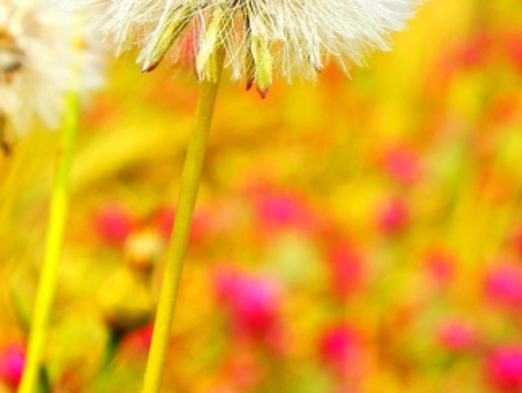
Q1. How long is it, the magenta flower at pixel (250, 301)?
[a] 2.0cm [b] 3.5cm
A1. [a] 2.0cm

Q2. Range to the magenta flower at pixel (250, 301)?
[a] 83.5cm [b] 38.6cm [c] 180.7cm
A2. [b] 38.6cm

